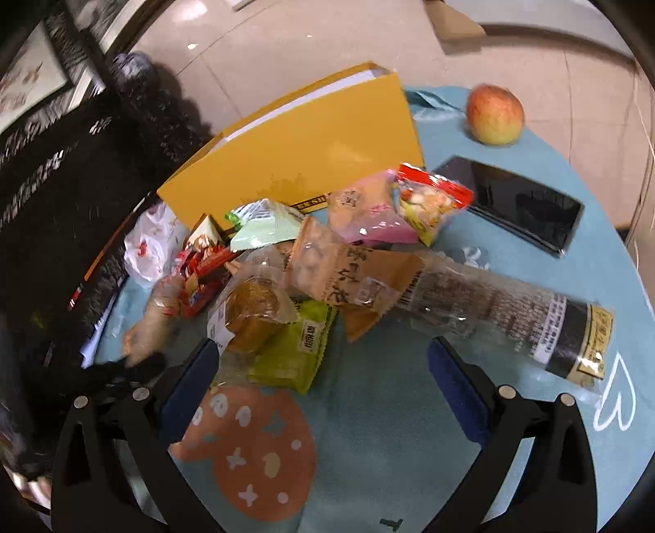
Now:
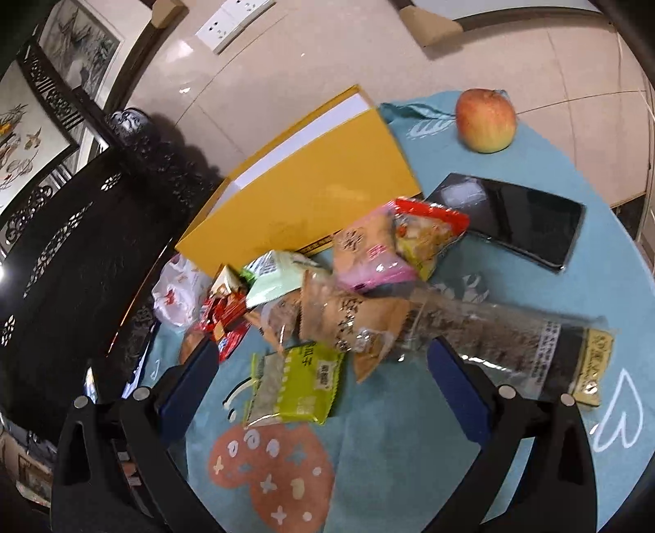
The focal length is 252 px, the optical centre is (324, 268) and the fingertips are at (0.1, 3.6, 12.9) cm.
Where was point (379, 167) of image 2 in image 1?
[388, 131]
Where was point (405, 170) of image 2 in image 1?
[413, 139]
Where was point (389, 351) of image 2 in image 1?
[388, 310]
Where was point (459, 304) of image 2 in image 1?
[466, 268]
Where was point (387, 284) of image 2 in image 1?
[387, 244]
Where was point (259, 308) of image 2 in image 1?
[244, 255]
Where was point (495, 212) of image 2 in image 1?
[498, 195]
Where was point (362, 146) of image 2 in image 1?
[376, 106]
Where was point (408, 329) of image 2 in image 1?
[411, 289]
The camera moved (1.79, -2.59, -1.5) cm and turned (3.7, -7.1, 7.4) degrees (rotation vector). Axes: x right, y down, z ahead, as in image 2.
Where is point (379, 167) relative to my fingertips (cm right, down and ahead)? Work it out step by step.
Match in image 1: (388, 131)
Lens distortion: too large to triangulate
Depth by eye ≈ 21.8 cm
Right of the camera ≈ 5.1 cm
Down from the camera ≈ -9.4 cm
From the fingertips = (right, down, depth) − fingertips = (5.1, -9.4, 21.8) − (0.1, 3.6, 12.9) = (5.0, -13.0, 8.9) cm
Would closing now pinch that exact spot? no
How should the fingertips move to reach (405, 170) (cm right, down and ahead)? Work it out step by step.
Match in image 1: (413, 139)
Lens distortion: too large to triangulate
Depth by eye ≈ 21.8 cm
Right of the camera ≈ 7.6 cm
Down from the camera ≈ -9.3 cm
From the fingertips = (right, down, depth) − fingertips = (7.6, -9.3, 21.8) − (0.1, 3.6, 12.9) = (7.5, -12.9, 8.9) cm
Would closing now pinch that exact spot? no
